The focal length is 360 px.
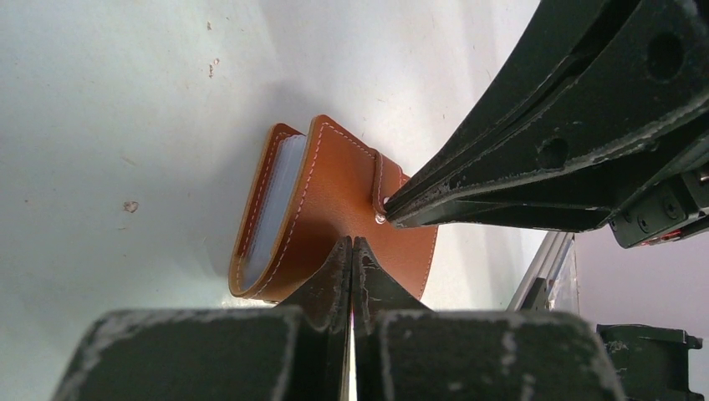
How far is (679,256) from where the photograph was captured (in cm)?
54.1

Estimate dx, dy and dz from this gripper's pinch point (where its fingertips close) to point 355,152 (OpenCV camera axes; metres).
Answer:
(0.001, -0.039, 0.004)

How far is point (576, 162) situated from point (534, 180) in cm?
1.4

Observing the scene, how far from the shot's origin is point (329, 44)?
0.179 metres

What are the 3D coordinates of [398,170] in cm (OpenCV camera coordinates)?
(2.1, -1.5, 17.6)

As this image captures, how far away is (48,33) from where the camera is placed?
0.324 feet

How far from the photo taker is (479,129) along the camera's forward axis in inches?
4.42

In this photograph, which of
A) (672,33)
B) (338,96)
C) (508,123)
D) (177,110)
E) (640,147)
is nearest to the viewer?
(672,33)

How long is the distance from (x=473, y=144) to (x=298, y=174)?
62 millimetres

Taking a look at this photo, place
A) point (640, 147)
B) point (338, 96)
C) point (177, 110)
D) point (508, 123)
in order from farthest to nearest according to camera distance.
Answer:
1. point (338, 96)
2. point (177, 110)
3. point (508, 123)
4. point (640, 147)

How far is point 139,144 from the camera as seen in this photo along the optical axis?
0.116 meters

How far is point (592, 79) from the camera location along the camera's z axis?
7.6 cm

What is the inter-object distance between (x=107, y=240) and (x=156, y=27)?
0.072 m

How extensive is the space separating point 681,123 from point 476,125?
0.180 ft

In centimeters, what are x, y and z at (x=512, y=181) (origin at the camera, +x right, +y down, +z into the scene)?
(4.5, -0.6, 10.2)

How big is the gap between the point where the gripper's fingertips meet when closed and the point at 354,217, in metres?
0.011

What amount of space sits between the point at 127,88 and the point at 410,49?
0.173 m

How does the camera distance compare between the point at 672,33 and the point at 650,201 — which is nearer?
the point at 672,33

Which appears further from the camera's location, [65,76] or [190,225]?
[190,225]

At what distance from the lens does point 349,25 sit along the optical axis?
7.46 inches

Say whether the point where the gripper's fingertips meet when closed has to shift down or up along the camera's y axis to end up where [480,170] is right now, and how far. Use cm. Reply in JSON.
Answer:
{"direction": "up", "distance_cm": 2.8}

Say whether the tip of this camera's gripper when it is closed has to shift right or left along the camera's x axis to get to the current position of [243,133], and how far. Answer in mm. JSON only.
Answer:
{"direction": "left", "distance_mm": 44}

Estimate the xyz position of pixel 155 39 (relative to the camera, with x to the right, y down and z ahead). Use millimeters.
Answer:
(-67, -54, 119)

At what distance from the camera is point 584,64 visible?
0.269ft

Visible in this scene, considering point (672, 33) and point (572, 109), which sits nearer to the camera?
point (672, 33)

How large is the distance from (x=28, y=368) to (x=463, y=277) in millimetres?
270

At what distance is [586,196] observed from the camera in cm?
11.8
